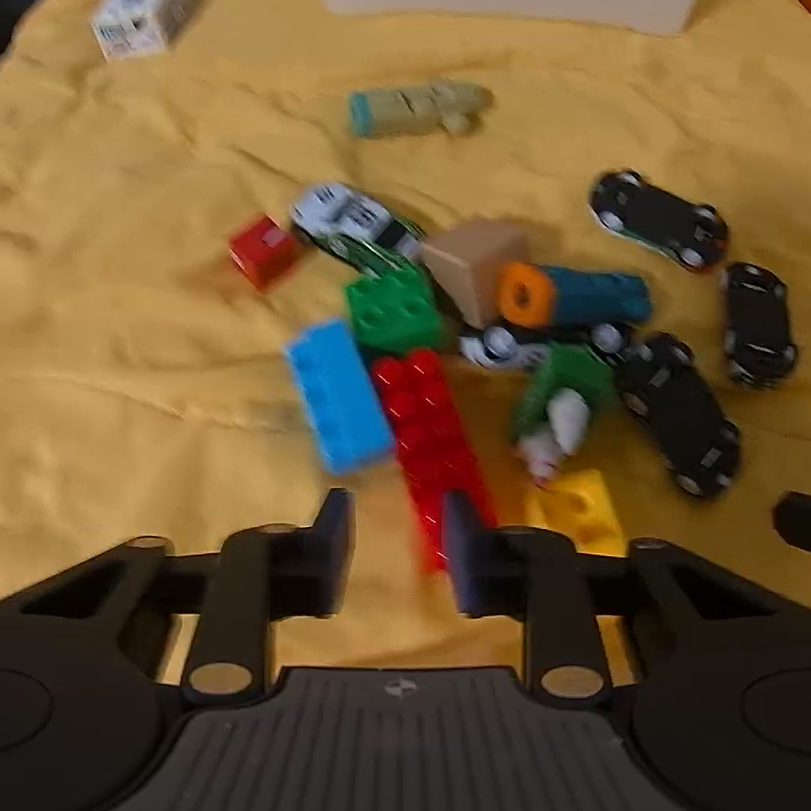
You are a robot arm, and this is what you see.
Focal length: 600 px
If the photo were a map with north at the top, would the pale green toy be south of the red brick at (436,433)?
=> no
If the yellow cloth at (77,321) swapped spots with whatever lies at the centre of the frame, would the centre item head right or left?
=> left
